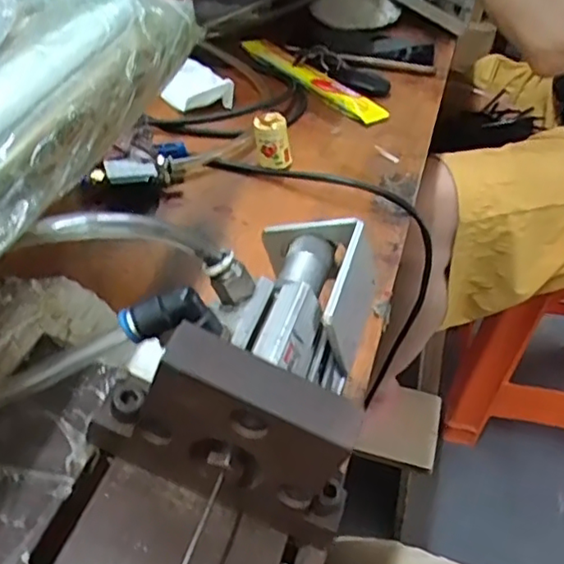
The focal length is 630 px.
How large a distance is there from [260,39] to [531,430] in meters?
0.844

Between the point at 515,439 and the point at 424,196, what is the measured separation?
0.696 m

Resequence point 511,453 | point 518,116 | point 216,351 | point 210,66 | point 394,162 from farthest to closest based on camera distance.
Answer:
point 511,453, point 518,116, point 210,66, point 394,162, point 216,351

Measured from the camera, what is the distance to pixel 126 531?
231 mm

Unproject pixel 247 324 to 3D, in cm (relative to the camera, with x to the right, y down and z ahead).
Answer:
(-1.3, 1.7, 24.3)

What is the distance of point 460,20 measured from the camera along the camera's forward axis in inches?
30.45

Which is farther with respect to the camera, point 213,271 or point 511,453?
point 511,453

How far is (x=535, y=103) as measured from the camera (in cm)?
103.8

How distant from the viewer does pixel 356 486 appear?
39.67 inches

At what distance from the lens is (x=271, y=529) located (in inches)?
9.85

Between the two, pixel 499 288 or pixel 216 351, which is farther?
pixel 499 288

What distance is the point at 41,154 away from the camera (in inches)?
9.25

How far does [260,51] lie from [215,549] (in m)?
0.563

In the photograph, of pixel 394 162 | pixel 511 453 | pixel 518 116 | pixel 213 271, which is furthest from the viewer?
pixel 511 453

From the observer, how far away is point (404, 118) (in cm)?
60.4

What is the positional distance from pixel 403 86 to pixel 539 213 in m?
0.207

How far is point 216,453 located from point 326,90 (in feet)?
1.535

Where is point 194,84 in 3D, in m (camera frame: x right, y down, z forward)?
(-0.085, -0.191, 0.617)

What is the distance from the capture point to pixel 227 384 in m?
0.205

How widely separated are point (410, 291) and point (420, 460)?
35.2 centimetres

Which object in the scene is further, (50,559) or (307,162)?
(307,162)

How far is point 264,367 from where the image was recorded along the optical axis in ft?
0.711

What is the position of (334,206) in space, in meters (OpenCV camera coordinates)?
(0.041, -0.058, 0.487)
